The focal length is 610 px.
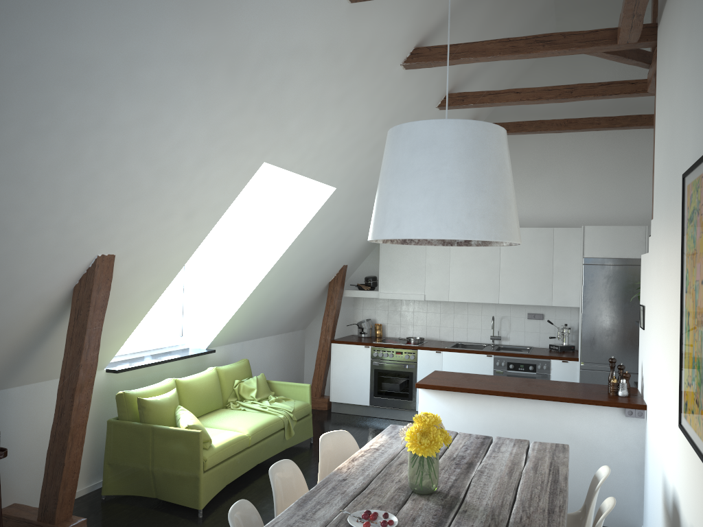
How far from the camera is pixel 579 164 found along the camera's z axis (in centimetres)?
738

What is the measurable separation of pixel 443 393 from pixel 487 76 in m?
3.67

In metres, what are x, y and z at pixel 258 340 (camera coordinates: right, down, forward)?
(-1.12, 0.93, 7.33)

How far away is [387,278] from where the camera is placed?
25.3 ft

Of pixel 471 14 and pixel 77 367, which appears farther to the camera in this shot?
pixel 471 14

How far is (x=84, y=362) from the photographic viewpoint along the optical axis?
3829 mm

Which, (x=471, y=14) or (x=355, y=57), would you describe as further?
(x=471, y=14)

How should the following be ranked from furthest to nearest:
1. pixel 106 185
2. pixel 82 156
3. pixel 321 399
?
pixel 321 399 > pixel 106 185 > pixel 82 156

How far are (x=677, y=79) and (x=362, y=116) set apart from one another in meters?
2.48

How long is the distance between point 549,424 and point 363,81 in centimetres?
297

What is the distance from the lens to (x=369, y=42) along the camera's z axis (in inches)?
171

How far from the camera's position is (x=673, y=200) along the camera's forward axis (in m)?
3.33

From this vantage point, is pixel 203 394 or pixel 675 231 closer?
pixel 675 231

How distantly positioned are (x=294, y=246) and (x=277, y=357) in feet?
7.39

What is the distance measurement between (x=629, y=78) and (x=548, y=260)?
2385 millimetres

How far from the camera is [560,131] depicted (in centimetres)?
708

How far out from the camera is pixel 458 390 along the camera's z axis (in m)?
4.76

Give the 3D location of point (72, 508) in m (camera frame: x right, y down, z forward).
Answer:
(-1.82, 1.60, 3.97)

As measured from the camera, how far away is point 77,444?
154 inches

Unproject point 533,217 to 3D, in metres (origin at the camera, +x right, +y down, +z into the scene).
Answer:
(2.25, -0.57, 7.55)

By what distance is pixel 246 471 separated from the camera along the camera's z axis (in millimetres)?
5182

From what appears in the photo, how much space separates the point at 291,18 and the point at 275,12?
6.2 inches

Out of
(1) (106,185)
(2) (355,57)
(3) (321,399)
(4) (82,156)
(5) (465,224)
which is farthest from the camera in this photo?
(3) (321,399)
